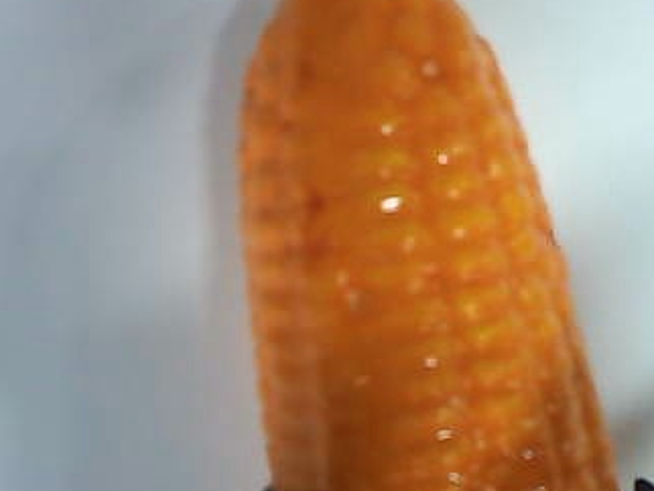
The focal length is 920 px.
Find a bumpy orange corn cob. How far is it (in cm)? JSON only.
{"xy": [419, 388], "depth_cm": 10.7}
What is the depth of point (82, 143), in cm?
14.2
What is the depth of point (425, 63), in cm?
10.8
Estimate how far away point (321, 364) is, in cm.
11.0
